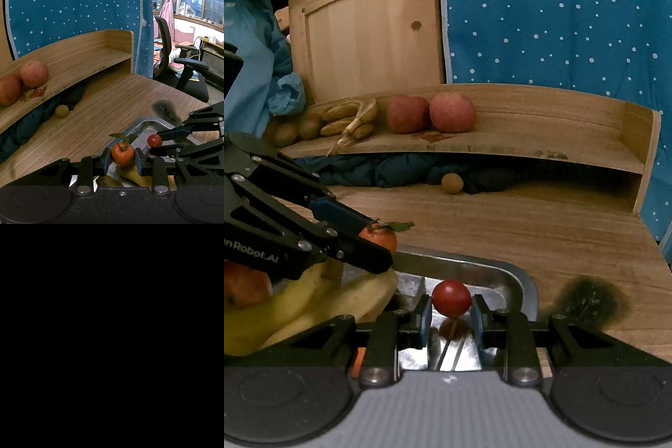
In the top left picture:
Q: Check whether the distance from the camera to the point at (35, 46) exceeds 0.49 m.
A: No.
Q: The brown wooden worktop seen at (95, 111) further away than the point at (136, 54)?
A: No.
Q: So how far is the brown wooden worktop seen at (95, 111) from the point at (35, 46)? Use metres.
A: 0.236 m.
